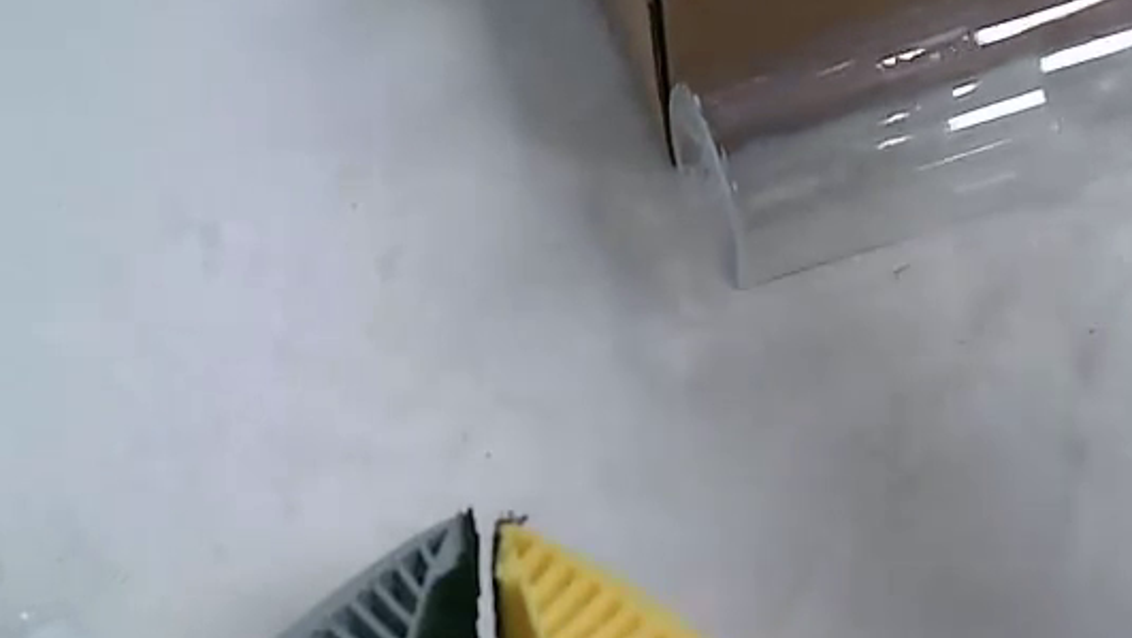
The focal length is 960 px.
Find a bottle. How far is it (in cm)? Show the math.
Pixel: (985, 101)
Edge pixels: (933, 5), (989, 212)
Span in pixels = sqrt((989 - 933)^2 + (212 - 5)^2) = 214 px
Physical span: about 4.4 cm
Distance from the camera = focal length * physical span / span in pixels = 960 * 4.4 / 214 = 19.7 cm
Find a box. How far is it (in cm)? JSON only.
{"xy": [693, 26], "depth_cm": 18.4}
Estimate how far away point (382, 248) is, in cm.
22.4
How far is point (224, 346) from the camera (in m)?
0.218
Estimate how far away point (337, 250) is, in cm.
22.6
